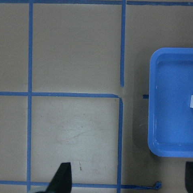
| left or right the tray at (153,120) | right |
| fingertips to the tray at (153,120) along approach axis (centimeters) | 29.3 |
